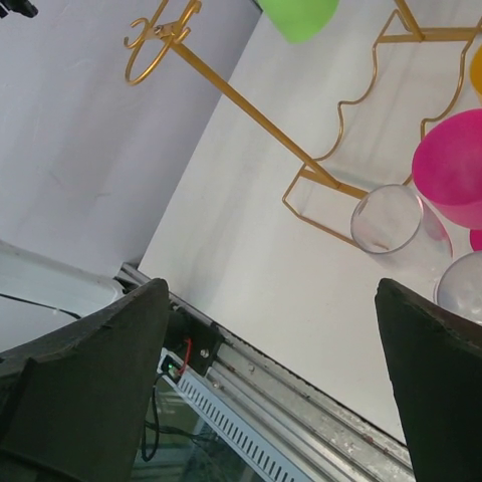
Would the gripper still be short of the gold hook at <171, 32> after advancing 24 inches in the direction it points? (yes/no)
No

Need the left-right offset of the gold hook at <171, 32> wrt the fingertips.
0.08 meters left or so.

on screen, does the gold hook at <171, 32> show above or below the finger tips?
The gold hook at <171, 32> appears above the finger tips in the photo.

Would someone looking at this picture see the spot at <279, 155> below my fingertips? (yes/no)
No.

